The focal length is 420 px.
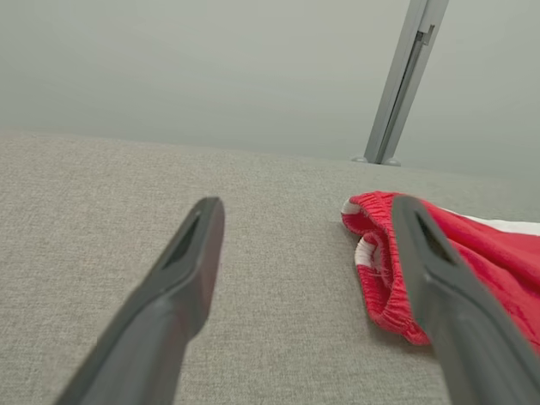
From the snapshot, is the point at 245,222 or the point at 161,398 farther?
the point at 245,222

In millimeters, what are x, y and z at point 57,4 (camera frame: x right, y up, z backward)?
(-303, 285, -619)

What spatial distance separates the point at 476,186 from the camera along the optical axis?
47.1 cm

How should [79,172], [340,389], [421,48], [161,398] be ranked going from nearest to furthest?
[161,398] < [340,389] < [79,172] < [421,48]

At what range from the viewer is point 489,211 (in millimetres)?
410

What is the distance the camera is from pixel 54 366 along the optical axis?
0.21 meters

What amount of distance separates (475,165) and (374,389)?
74.5 cm

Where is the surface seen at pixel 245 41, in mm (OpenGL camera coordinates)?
(-37, 257, -667)

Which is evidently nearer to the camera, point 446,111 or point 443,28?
point 443,28

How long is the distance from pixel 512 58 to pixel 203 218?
820mm

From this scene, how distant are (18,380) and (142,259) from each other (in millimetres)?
94

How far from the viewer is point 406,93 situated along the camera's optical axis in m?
0.75

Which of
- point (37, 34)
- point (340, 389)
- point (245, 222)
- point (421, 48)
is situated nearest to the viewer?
point (340, 389)

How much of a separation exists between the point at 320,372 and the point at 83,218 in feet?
0.64

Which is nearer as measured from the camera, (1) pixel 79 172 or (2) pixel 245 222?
(2) pixel 245 222

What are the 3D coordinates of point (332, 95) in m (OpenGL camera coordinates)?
(0.111, 0.189, -0.729)

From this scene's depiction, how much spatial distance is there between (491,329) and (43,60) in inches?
29.26

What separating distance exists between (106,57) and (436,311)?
0.70m

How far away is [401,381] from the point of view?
22.9 centimetres

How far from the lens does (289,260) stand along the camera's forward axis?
299mm

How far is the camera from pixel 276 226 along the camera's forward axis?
333 millimetres

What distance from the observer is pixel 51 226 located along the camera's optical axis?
301 millimetres

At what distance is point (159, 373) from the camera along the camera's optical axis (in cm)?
6.8
